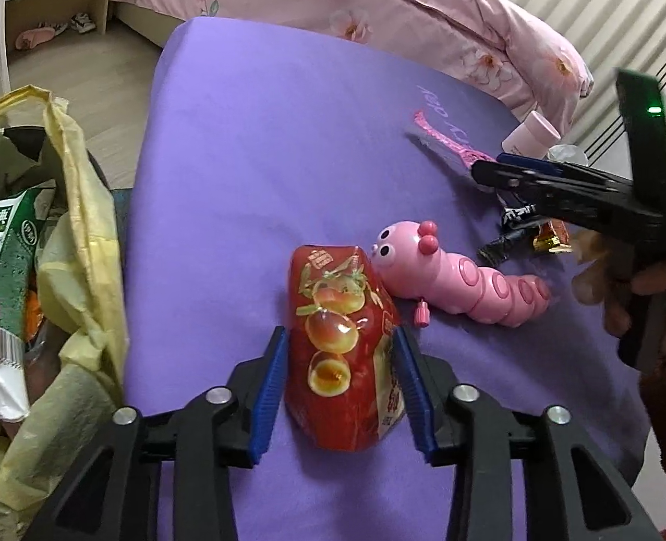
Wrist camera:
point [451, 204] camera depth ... 0.225m.
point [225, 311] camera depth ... 0.125m.
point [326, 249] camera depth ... 0.130m.
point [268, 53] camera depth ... 0.253m.
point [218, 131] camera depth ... 0.177m.
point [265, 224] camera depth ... 0.154m.
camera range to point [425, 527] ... 0.103m.
